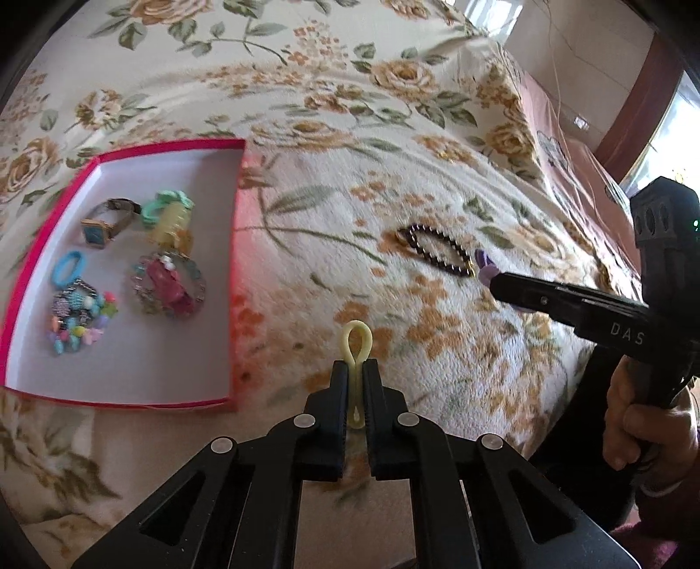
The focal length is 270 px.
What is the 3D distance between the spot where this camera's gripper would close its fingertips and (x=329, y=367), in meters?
0.034

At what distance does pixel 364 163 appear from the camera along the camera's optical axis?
31.0cm

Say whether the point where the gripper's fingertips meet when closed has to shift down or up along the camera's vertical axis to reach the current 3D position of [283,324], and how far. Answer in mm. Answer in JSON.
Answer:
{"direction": "up", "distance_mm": 19}

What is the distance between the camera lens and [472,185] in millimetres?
361

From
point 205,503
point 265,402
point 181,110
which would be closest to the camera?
point 205,503

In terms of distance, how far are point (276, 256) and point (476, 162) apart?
448mm

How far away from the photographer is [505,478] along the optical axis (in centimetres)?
5.1

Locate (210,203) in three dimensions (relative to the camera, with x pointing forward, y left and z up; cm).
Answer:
(21.7, 13.7, 9.2)

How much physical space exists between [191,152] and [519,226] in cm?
46.0

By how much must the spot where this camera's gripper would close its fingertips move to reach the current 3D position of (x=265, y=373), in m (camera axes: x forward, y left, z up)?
(0.020, 0.053, -0.008)

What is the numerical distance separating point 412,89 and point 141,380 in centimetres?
74.8

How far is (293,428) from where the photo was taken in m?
0.075

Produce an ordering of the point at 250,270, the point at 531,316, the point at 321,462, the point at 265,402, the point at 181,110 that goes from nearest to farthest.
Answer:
the point at 321,462, the point at 265,402, the point at 250,270, the point at 531,316, the point at 181,110

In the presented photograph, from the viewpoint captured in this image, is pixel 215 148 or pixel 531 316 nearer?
pixel 531 316

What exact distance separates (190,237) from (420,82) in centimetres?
66.3

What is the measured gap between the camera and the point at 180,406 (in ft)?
0.345

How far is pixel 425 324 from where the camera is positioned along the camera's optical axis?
0.191 meters

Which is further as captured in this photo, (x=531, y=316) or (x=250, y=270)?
(x=531, y=316)

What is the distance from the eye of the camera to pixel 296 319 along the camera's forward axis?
6.89 inches

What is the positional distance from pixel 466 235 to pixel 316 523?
29.8 cm

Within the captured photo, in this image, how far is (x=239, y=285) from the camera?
18.1 centimetres

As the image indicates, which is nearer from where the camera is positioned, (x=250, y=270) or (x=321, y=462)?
(x=321, y=462)

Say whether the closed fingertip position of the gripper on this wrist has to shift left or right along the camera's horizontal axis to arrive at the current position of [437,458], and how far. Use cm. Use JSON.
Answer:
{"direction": "right", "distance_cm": 2.3}

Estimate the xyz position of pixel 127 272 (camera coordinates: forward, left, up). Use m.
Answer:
(0.157, 0.181, 0.022)

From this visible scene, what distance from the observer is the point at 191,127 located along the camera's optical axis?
284 mm

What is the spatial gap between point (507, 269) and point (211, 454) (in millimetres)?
302

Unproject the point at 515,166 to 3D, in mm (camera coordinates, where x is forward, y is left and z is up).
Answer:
(532, -402, 336)
